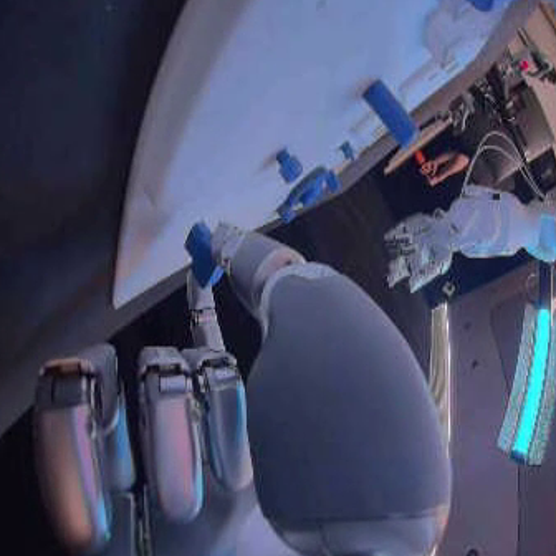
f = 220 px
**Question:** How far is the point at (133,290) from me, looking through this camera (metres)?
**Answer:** About 0.158 metres.

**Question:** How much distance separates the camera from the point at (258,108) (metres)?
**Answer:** About 0.079 metres.

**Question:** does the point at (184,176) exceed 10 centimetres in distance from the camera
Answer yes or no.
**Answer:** No.

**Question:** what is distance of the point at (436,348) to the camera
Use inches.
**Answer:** About 88.2 inches.

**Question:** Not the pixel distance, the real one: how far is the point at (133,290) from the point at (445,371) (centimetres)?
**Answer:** About 260.3 centimetres.

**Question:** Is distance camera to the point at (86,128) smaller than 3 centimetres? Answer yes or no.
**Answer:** No.

